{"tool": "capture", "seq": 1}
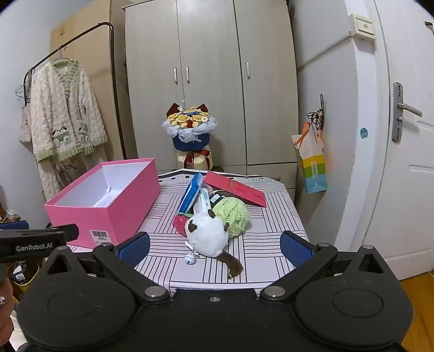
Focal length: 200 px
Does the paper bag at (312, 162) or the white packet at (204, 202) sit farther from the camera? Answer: The paper bag
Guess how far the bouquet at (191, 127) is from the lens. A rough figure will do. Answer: 929 millimeters
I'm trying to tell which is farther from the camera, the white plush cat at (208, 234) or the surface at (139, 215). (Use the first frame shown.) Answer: The surface at (139, 215)
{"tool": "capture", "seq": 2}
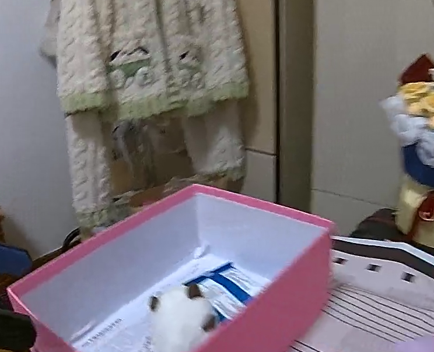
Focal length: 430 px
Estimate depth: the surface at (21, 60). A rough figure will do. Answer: 1490 millimeters
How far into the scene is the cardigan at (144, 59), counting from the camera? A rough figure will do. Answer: 1111 millimeters
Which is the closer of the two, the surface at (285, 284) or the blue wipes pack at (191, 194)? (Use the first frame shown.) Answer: The surface at (285, 284)
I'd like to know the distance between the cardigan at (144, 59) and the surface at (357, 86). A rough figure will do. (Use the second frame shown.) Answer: 544 millimeters
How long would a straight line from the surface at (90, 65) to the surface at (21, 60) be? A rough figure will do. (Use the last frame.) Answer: 646 millimeters
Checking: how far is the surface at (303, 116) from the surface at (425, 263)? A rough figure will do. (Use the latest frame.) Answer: 871 millimeters
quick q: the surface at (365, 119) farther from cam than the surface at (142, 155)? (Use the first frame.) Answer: Nope
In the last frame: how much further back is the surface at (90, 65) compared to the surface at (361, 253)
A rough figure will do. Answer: 417 millimeters
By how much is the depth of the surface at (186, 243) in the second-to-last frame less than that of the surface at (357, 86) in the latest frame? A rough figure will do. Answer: 660 millimeters
